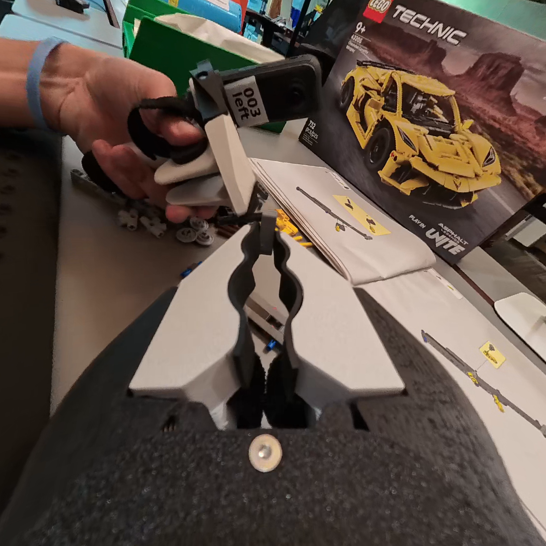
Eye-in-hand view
Q: Pixel (x=505, y=9) nearer to the lens than pixel (x=116, y=297)? Answer yes or no.
A: no
Q: Let me know how far beyond pixel (x=467, y=502) pixel (x=315, y=107) sits along the viewing direction.
A: around 7.4 in
Q: Please determine whether pixel (x=314, y=111) is closer to the camera than pixel (x=140, y=90). Answer yes or no.
A: no
Q: Estimate how far from the lens pixel (x=539, y=235) is.
A: around 112.4 in
